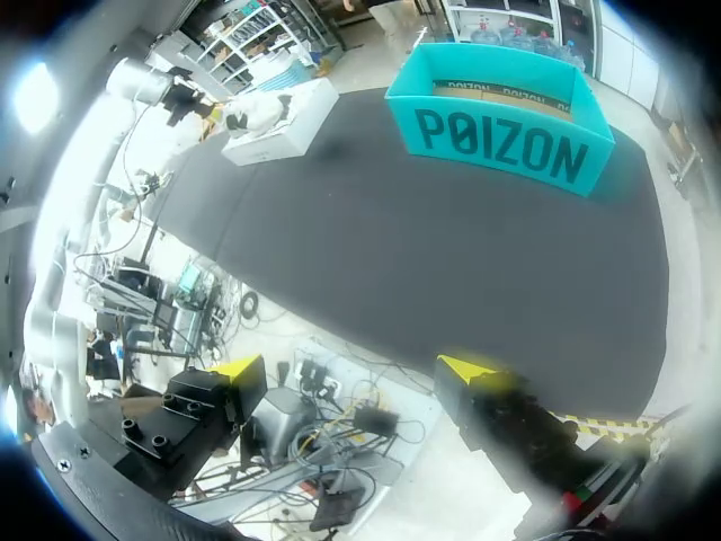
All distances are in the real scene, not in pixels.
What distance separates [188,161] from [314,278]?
1606 mm

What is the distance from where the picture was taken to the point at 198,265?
2.011 m

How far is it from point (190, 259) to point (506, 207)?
2735mm

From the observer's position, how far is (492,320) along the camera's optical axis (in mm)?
316

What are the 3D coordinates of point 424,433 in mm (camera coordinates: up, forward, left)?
(-702, 838, -315)

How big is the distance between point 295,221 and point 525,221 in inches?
19.34

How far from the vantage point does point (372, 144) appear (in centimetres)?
51.9

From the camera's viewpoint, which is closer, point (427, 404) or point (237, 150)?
point (237, 150)

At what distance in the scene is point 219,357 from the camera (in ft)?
5.339

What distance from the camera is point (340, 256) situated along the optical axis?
1.531 ft

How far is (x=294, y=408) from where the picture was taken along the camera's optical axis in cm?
97.3

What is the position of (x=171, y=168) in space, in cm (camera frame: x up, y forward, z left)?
(97.8, 158.5, 168.5)

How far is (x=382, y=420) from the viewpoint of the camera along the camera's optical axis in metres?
0.918

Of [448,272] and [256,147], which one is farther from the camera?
[256,147]

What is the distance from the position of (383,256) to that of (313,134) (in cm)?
46.9

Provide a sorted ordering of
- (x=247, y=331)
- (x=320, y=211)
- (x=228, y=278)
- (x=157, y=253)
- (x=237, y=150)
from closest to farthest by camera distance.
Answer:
1. (x=320, y=211)
2. (x=237, y=150)
3. (x=247, y=331)
4. (x=228, y=278)
5. (x=157, y=253)

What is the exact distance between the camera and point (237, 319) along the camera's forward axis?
1643mm

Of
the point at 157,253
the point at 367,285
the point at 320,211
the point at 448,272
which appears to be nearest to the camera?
the point at 448,272

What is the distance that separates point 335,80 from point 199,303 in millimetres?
2922

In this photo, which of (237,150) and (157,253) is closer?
(237,150)

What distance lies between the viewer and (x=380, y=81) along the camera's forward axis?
188.2 centimetres

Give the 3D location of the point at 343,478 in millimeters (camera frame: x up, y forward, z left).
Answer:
(-830, 696, 38)

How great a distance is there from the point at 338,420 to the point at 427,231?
3.207 ft
